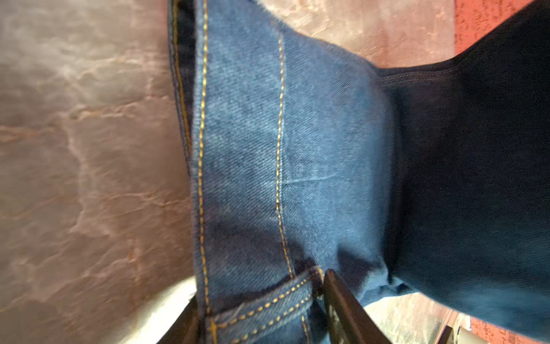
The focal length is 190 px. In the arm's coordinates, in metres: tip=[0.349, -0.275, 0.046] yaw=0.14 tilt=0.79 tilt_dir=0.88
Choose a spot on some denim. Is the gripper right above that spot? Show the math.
Denim: at (369, 172)
Going straight down, the gripper lands at: (271, 282)
Offset right in the picture ≈ 0.099 m
Offset up in the picture ≈ 0.052 m
Picture right, in the arm's axes = (cos(yaw), sin(yaw)) = (cos(0.14), sin(0.14)) = (0.990, 0.140)
Picture up, in the arm's axes = (-sin(yaw), cos(yaw)) = (-0.140, 0.990)
Move = offset right · picture right + offset up · picture up = 0.099 · (0.990, 0.140) + 0.052 · (-0.140, 0.990) = (0.091, 0.065) m
Target = tip + move = (0.349, -0.275) + (0.091, 0.065) = (0.440, -0.210) m
Length of the move = √(0.091² + 0.065²) = 0.112 m
Lined up (within 0.02 m)? 0.112 ≥ 0.02, so no
